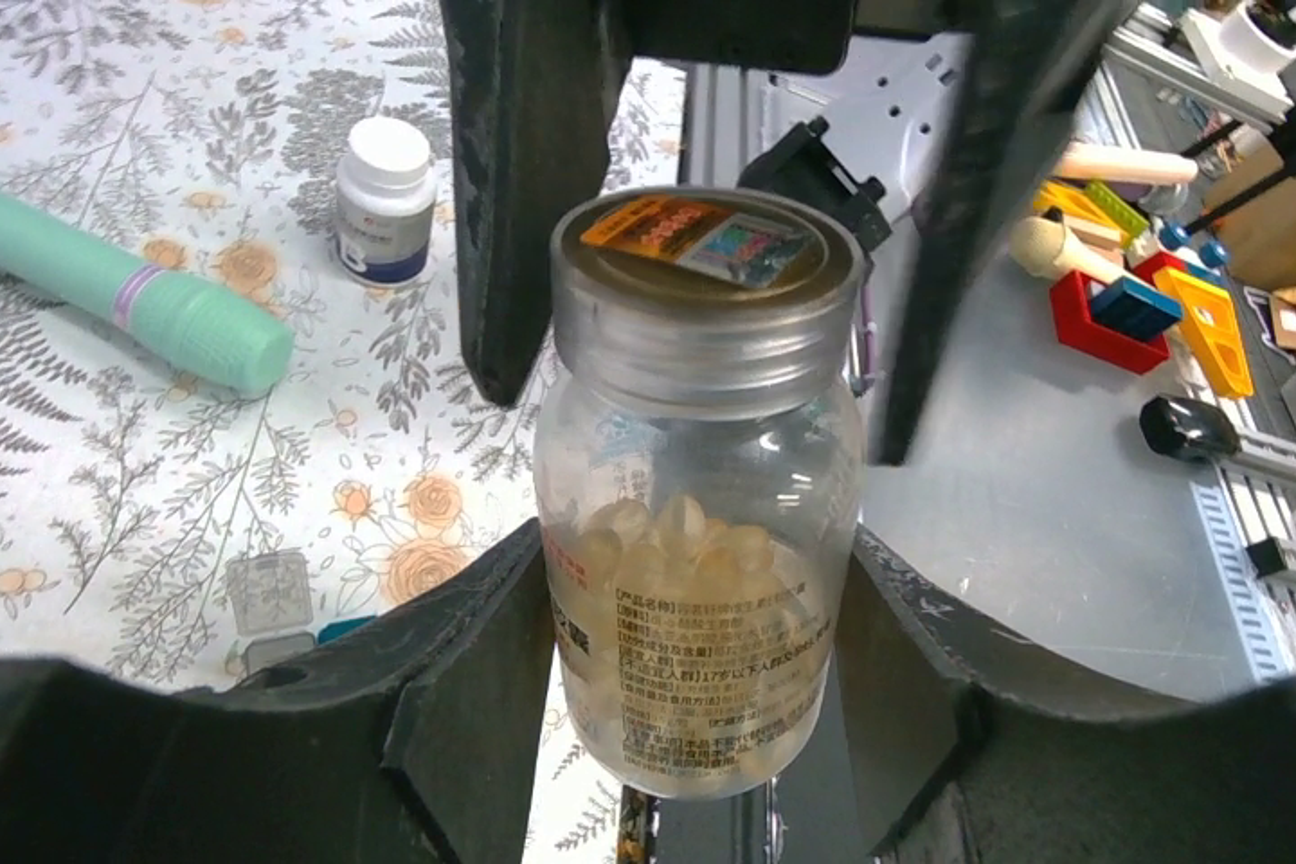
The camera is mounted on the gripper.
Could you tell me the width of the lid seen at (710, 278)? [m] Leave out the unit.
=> 0.036
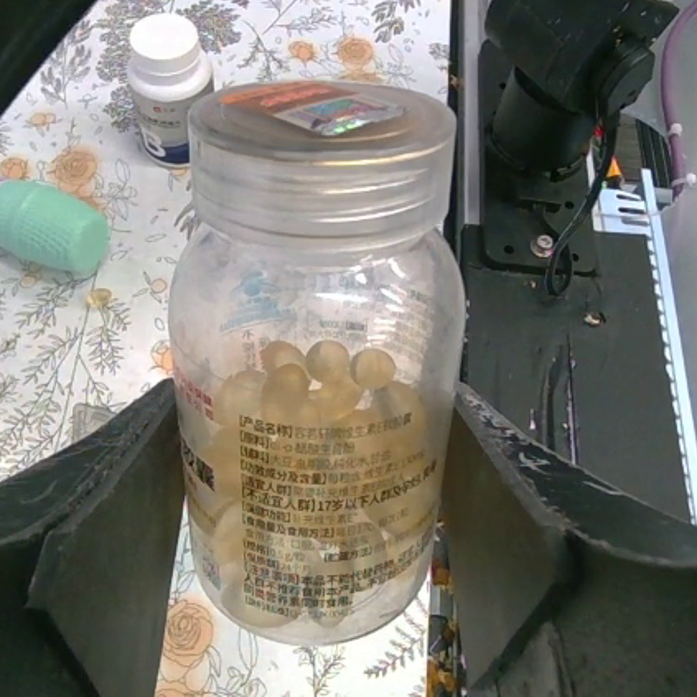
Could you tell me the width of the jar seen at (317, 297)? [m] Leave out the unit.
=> 0.045
